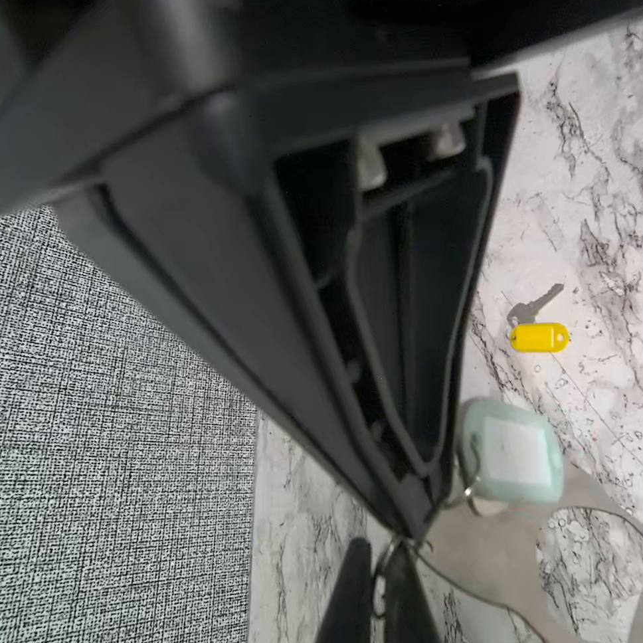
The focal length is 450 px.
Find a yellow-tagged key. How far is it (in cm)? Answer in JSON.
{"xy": [530, 336], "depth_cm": 37.3}
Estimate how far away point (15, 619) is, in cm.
45.0
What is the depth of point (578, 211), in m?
0.371
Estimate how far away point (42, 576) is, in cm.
47.4
